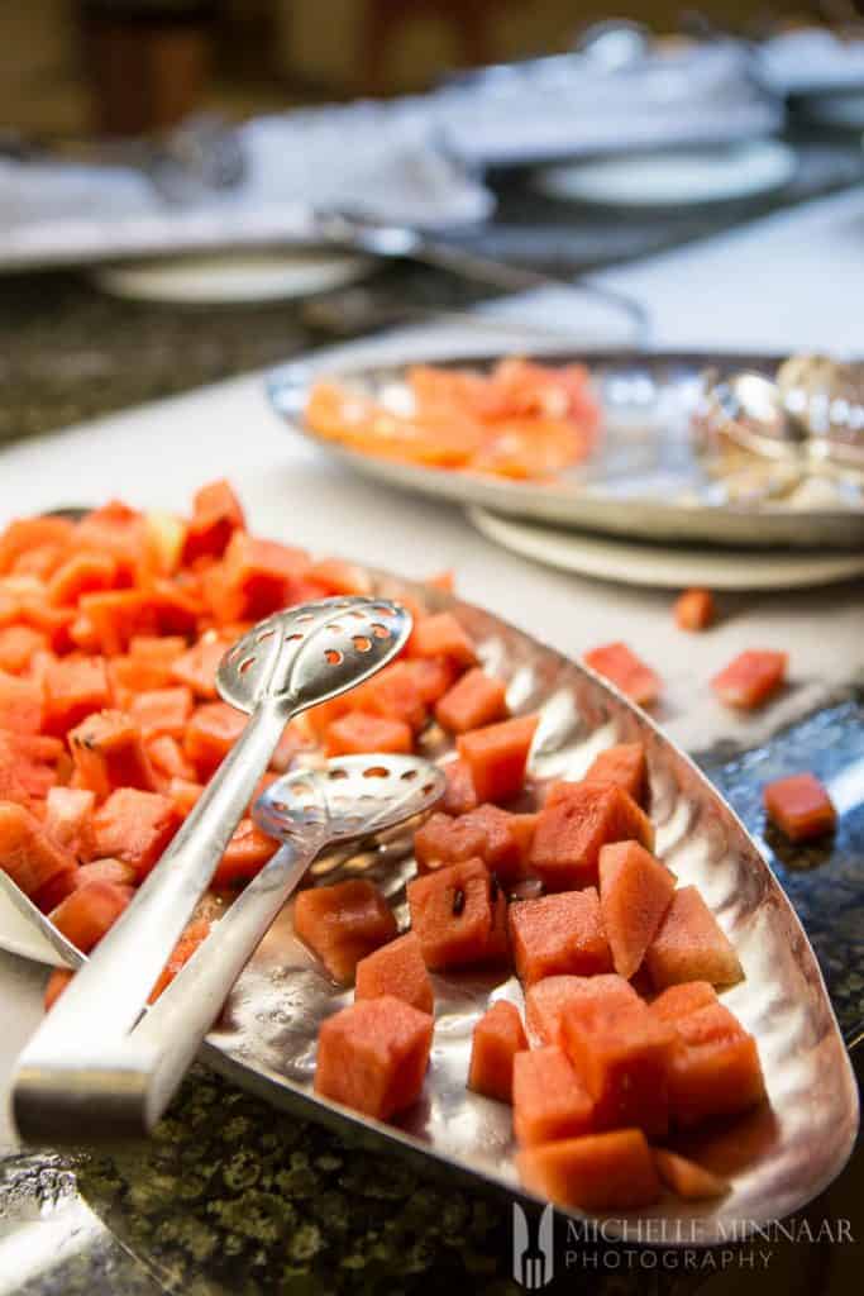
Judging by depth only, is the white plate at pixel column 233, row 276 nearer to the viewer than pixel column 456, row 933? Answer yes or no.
No

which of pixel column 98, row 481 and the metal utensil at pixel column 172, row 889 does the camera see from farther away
Pixel column 98, row 481

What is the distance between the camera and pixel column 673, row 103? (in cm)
Approximately 216.9 cm

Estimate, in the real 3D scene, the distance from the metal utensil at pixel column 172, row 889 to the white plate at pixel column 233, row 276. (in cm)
Approximately 115.8 cm

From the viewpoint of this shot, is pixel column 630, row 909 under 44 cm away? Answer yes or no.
No

